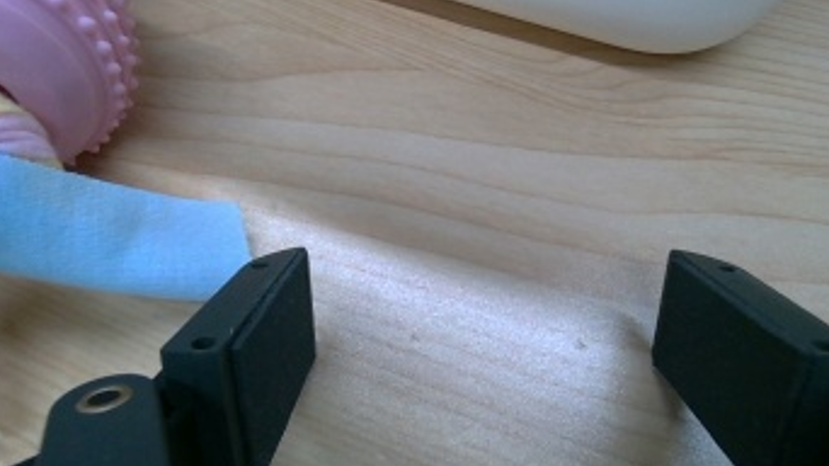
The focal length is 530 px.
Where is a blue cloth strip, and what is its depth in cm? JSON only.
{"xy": [42, 224], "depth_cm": 8.9}
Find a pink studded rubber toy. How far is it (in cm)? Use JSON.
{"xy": [35, 30], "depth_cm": 9.3}
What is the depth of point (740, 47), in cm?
14.7
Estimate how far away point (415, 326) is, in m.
0.106
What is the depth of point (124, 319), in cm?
10.7
